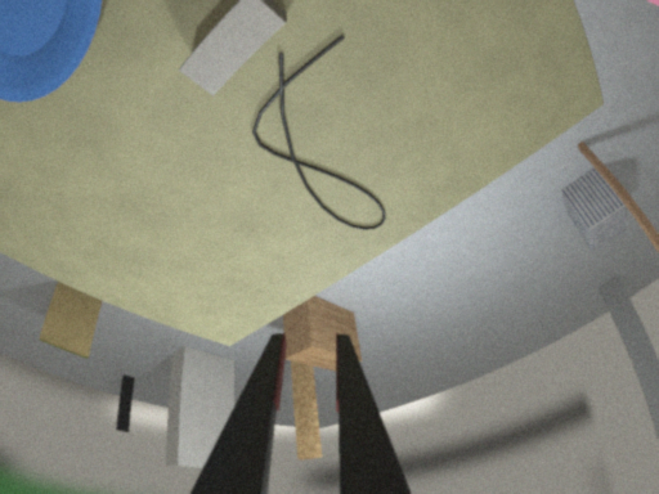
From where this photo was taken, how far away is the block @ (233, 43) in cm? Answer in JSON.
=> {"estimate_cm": 17.6}
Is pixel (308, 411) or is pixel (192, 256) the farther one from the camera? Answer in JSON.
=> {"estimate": "pixel (308, 411)"}
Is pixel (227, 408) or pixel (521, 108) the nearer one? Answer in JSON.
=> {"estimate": "pixel (521, 108)"}
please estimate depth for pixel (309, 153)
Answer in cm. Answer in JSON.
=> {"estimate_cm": 29.5}
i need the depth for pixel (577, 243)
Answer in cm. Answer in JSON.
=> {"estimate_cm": 180.7}
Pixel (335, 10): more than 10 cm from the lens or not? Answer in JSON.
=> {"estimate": true}
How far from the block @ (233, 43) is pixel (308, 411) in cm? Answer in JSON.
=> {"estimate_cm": 206.9}
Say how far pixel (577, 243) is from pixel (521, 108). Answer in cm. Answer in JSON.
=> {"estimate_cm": 213.3}
